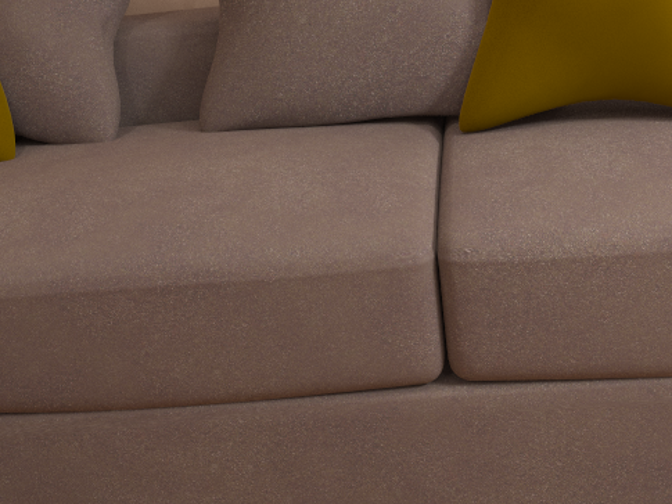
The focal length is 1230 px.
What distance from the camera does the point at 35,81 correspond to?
266 cm

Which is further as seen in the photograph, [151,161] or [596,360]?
[151,161]

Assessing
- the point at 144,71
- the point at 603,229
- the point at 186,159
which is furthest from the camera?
the point at 144,71

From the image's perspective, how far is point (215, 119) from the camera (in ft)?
8.48

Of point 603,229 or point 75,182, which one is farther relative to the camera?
point 75,182

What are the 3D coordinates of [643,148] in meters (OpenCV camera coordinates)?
(0.51, -0.17, 2.06)

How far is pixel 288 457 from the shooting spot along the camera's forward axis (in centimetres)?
198

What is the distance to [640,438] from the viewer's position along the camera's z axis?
1.90 m

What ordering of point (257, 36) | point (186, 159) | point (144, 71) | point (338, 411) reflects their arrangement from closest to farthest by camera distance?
point (338, 411)
point (186, 159)
point (257, 36)
point (144, 71)

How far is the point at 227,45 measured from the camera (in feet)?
8.50

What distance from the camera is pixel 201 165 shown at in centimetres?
225

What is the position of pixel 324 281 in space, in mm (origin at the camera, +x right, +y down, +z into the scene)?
(-17, 44, 1857)

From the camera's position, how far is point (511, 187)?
199 centimetres

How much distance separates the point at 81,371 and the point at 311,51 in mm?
867

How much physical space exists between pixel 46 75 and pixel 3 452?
3.12 feet

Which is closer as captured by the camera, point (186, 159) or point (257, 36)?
point (186, 159)

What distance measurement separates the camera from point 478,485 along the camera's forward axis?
196 cm

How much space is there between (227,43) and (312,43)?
221mm

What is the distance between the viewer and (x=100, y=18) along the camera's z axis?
8.84 ft

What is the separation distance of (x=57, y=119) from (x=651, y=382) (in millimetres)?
1424

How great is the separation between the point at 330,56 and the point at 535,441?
932mm

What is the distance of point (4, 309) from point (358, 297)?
1.82 feet

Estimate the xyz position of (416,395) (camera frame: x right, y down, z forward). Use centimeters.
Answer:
(12, 22, 192)
